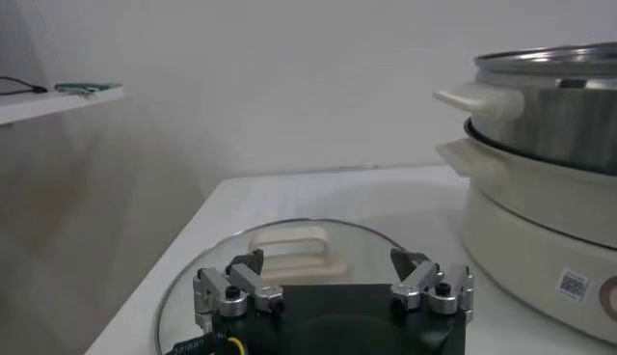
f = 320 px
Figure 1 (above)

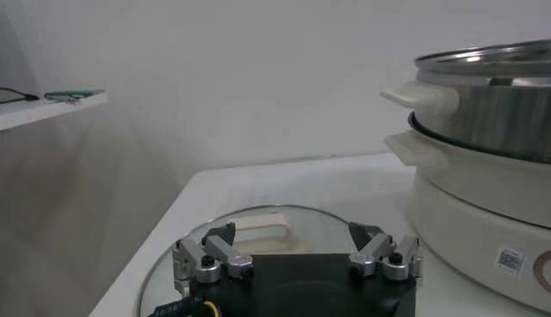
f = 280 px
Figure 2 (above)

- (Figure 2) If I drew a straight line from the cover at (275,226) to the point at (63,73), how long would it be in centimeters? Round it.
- 61 cm.
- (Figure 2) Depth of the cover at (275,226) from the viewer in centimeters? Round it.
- 32 cm.
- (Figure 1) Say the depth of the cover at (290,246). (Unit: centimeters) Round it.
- 32 cm.
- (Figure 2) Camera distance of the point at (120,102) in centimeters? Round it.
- 63 cm.
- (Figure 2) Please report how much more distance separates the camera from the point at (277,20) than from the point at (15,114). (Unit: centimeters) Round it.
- 19 cm.
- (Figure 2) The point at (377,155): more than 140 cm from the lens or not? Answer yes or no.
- No.
